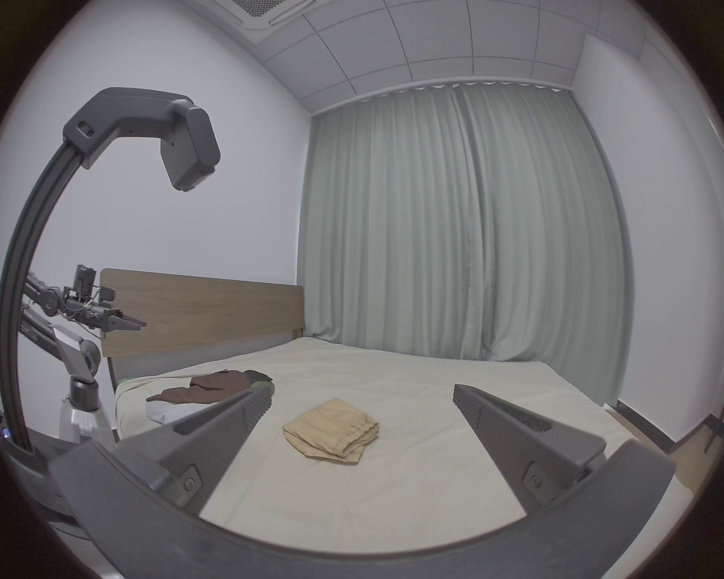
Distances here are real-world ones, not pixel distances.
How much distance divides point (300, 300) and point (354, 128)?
5.919 ft

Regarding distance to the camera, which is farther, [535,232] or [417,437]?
[535,232]

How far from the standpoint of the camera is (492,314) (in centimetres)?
121.4

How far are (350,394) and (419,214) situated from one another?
4.263ft

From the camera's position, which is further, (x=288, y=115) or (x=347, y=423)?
(x=288, y=115)

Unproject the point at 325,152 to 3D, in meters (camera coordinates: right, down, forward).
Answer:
(-0.367, -1.402, 1.734)

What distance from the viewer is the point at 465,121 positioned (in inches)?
47.32

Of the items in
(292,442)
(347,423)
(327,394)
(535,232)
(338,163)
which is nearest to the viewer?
(292,442)

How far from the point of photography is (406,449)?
17.57 inches

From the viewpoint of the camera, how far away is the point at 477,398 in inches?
2.98

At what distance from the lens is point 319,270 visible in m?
1.720

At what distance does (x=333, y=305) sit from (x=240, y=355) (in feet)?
2.751

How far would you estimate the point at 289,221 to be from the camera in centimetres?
169.8

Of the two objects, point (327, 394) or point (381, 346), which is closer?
point (327, 394)

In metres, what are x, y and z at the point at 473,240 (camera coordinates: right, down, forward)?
(0.774, -0.342, 1.224)

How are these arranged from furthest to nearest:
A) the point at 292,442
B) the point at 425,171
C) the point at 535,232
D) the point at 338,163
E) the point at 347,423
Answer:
the point at 338,163
the point at 425,171
the point at 535,232
the point at 347,423
the point at 292,442

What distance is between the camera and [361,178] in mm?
1594

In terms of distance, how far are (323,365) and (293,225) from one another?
130.7 cm

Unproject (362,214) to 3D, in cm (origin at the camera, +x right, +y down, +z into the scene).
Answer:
(0.9, -64.0, 159.2)

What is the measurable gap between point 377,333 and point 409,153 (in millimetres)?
1532

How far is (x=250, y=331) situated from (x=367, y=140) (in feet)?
6.308

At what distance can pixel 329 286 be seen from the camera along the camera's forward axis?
1671mm

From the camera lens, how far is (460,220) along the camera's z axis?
4.242ft
